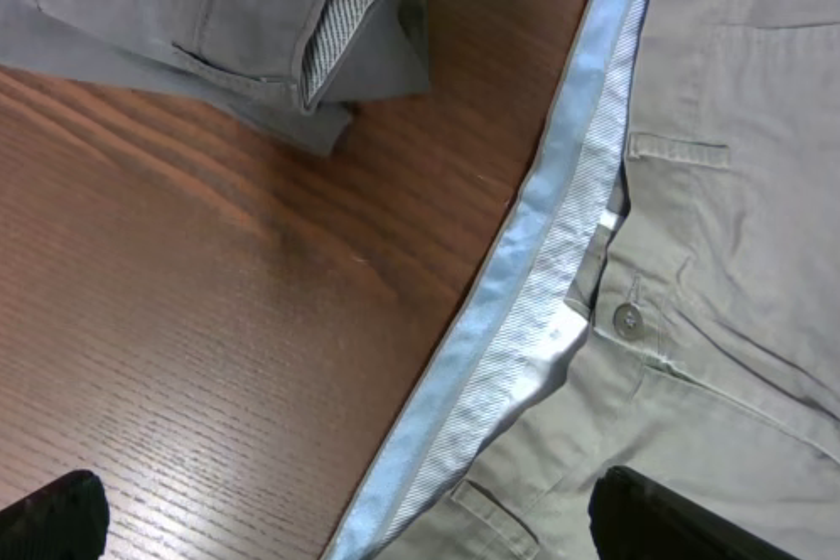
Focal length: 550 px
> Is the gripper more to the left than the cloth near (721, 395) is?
yes
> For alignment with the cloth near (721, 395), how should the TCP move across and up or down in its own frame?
0.186 meters to the right, 0.089 meters down
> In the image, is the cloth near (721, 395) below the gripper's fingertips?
no
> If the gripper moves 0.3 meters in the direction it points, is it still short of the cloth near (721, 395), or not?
no
